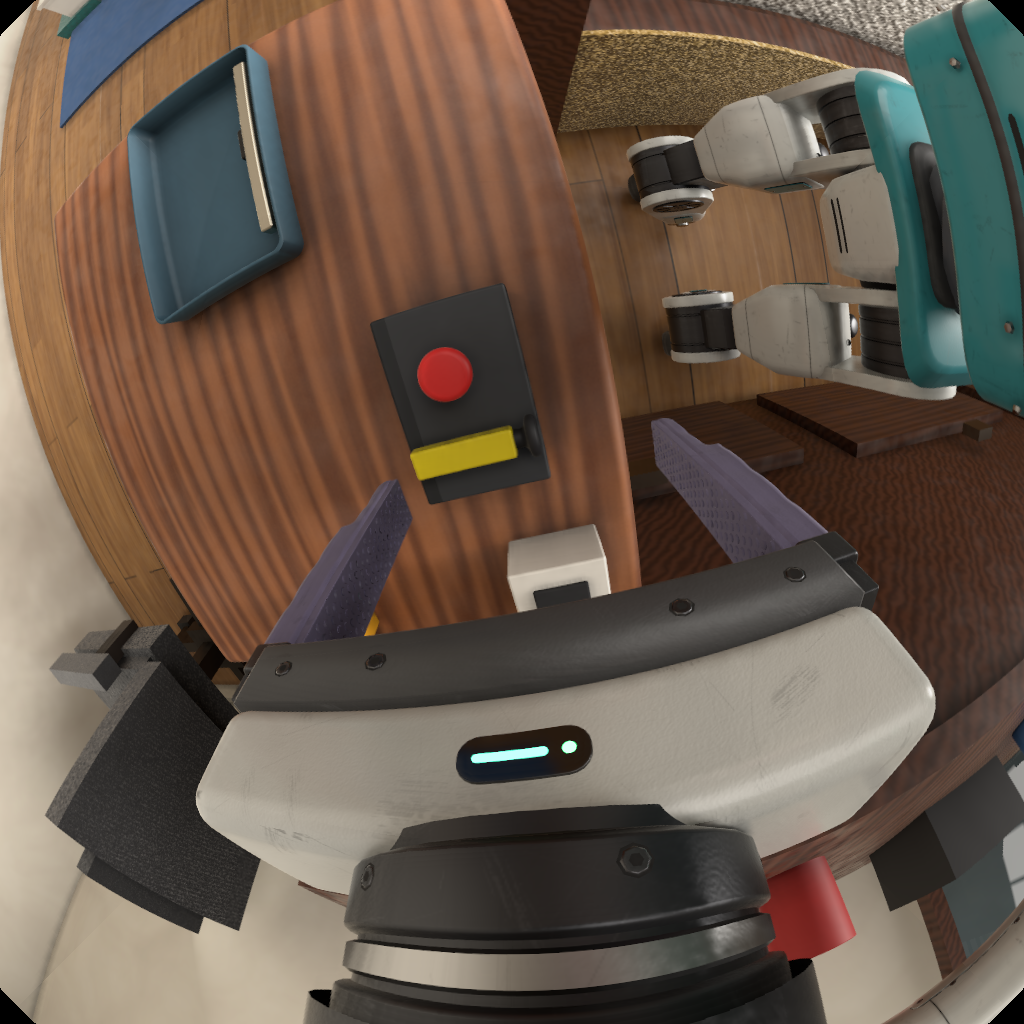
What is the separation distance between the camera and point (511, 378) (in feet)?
0.753

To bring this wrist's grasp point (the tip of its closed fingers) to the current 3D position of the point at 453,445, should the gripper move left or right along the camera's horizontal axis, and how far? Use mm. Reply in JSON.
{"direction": "left", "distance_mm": 41}

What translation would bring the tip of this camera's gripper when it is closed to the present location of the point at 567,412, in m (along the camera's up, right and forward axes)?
(0.049, 0.031, 0.081)

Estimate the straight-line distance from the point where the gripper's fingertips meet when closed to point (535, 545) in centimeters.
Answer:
12.1

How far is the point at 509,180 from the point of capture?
0.215 m

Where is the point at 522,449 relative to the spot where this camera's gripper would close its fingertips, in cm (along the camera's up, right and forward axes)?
(1.7, -0.1, 4.2)

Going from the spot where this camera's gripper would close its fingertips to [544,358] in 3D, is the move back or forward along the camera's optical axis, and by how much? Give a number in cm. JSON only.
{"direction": "forward", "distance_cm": 6.4}

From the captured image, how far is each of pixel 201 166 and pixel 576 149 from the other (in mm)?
944

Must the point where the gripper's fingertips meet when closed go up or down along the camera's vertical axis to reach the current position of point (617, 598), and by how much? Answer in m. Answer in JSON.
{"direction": "down", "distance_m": 0.037}

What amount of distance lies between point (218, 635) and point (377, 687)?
1.568ft

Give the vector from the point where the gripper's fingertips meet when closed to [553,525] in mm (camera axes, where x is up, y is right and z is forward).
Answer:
(-31, 25, 121)

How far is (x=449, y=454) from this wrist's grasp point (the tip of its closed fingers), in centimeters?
5.7

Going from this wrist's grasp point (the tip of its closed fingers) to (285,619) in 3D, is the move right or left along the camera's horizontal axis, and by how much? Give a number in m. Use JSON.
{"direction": "left", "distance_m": 0.078}

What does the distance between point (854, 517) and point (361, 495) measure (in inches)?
25.66

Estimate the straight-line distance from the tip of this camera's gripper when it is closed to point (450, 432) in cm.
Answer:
6.3

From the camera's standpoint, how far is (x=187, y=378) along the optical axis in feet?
0.885

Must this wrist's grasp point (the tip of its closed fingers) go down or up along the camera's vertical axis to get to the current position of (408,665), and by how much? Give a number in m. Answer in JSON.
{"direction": "down", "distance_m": 0.049}

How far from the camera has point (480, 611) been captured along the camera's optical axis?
0.369 meters

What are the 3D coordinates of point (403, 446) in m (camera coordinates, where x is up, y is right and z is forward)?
(0.048, -0.080, 0.300)

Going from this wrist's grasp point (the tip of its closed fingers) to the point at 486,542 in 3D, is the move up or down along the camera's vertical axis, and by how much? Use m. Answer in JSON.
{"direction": "down", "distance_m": 0.045}
